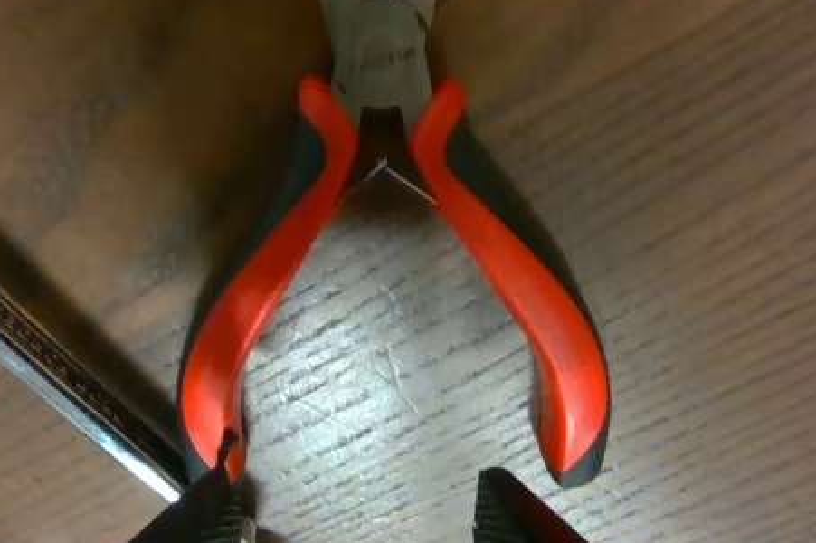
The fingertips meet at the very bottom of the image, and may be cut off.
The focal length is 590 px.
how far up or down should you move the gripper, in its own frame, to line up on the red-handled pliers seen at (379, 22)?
Up by 0.073 m
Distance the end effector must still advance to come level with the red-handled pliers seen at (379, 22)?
Roughly 0.020 m
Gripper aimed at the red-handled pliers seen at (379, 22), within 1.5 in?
No
